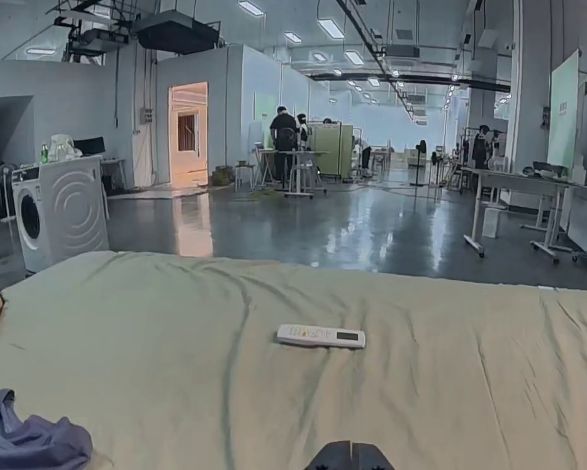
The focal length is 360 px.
Operator: Is it the spot at pixel (x=99, y=233) or the spot at pixel (x=223, y=435) that's farther from the camera?
Robot: The spot at pixel (x=99, y=233)
Operator: The spot at pixel (x=189, y=309) or the spot at pixel (x=341, y=155): which one is farther away from the camera?
Robot: The spot at pixel (x=341, y=155)
Operator: From where this photo was taken, how far away is the spot at pixel (x=49, y=206)?
Robot: 2.24 metres
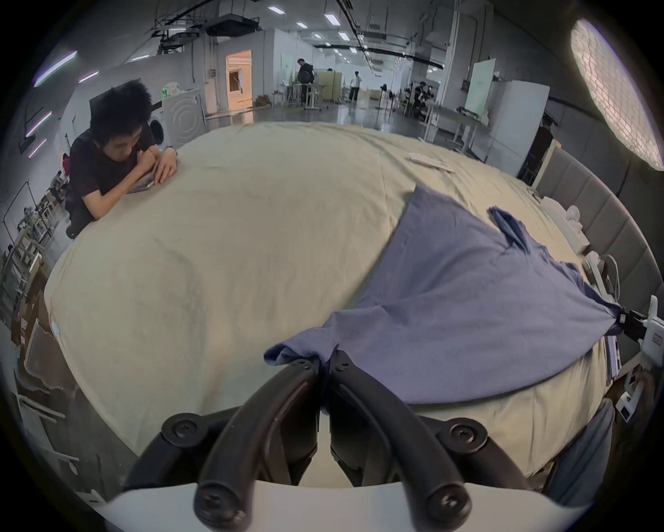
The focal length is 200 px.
Operator: Is it the spot at pixel (x=301, y=213) or the spot at pixel (x=169, y=283) that's farther from the camera?
Robot: The spot at pixel (x=301, y=213)
Operator: The spot at pixel (x=467, y=239) or the spot at pixel (x=323, y=265): which one is farther away from the camera?
Robot: The spot at pixel (x=467, y=239)
Operator: From where this photo was taken, how far away is the spot at pixel (x=329, y=200)?
Robot: 0.32 metres
